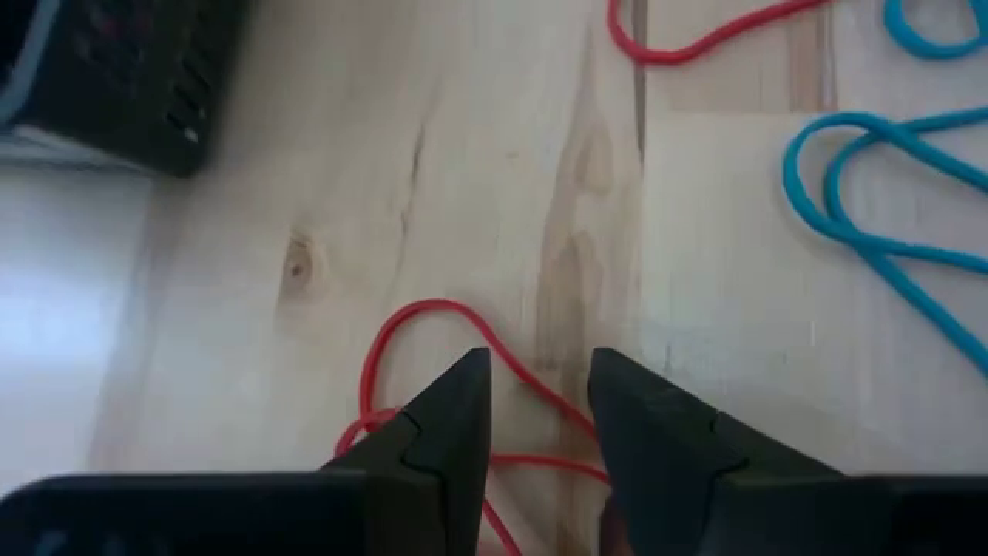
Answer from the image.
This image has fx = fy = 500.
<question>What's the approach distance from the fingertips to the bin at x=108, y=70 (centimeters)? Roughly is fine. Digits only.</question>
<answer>2</answer>
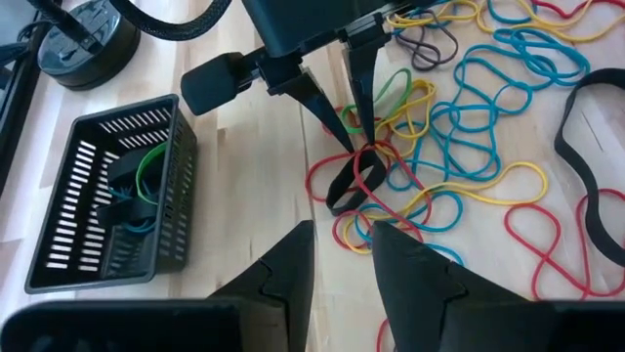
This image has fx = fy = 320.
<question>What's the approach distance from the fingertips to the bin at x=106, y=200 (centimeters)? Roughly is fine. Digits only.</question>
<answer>17</answer>
